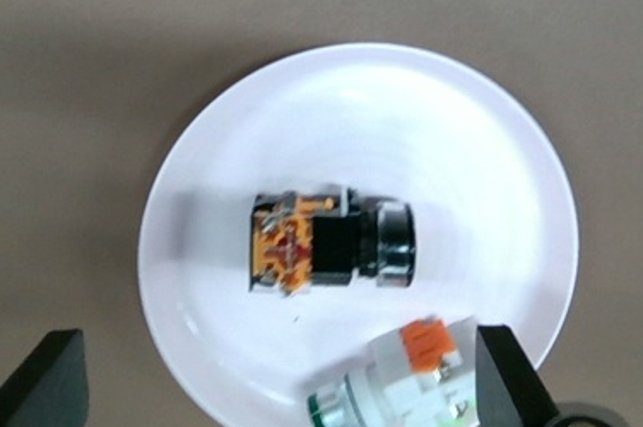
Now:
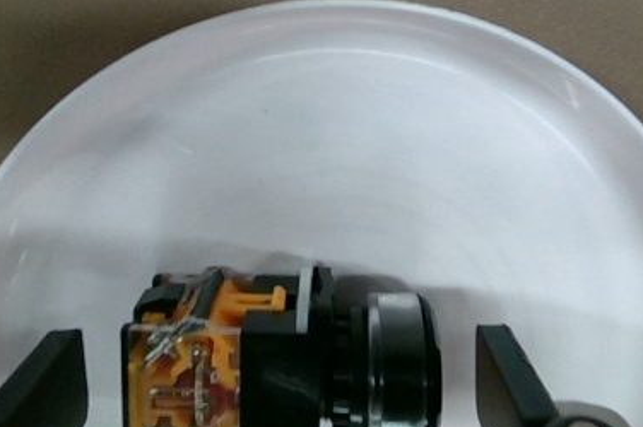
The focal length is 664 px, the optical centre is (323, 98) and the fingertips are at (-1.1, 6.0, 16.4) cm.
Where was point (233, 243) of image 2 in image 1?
[302, 175]
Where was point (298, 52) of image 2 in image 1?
[339, 71]
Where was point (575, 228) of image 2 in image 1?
[492, 170]
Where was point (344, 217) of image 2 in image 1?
[363, 162]
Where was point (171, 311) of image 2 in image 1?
[272, 209]
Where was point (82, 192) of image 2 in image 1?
[219, 146]
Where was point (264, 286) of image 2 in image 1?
[320, 198]
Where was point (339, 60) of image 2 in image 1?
[362, 76]
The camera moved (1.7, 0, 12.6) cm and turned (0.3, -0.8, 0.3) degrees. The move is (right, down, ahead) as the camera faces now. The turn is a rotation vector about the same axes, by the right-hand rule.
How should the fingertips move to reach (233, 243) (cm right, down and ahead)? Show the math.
Same point in image 1: (302, 175)
Lens distortion: small
Corrected for the turn = (302, 175) rotated by (-0.3, 0.8, -0.3) degrees = (312, 179)
Disparity in x = 312 - 233 = 79 px
Pixels from centre = 312 - 323 = -11 px
Depth = (focal length * move right - pixels from centre * move ahead) / disparity = (664 * 1.7 - (-11) * 12.6) / 79 = (1128.8 - (-138.6)) / 79 = 1267.4 / 79 = 16.0 cm
Right of the camera = (x - centre x) * depth / focal length = (233 - 323) * 16.0 / 664 = -2.2 cm
Down from the camera = (y - centre y) * depth / focal length = (243 - 98) * 16.0 / 664 = 3.5 cm
From the fingertips = (right, down, depth) - fingertips = (-2.2, 3.5, 16.0) - (-1.1, 6.0, 16.4) = (-1.1, -2.5, -0.4) cm
Between the fingers? no
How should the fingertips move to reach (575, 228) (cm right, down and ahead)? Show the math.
Same point in image 1: (492, 170)
Lens distortion: small
Corrected for the turn = (492, 170) rotated by (-0.3, 0.8, -0.3) degrees = (502, 173)
Disparity in x = 502 - 575 = -73 px
Pixels from centre = 502 - 323 = 179 px
Depth = (focal length * move right - pixels from centre * move ahead) / disparity = (664 * 1.7 - 179 * 12.6) / (-73) = (1128.8 - 2255.4) / (-73) = -1126.6 / (-73) = 15.4 cm
Right of the camera = (x - centre x) * depth / focal length = (575 - 323) * 15.4 / 664 = 5.8 cm
Down from the camera = (y - centre y) * depth / focal length = (228 - 98) * 15.4 / 664 = 3.0 cm
From the fingertips = (right, down, depth) - fingertips = (5.8, 3.0, 15.4) - (-1.1, 6.0, 16.4) = (6.9, -3.0, -1.0) cm
Between the fingers? no
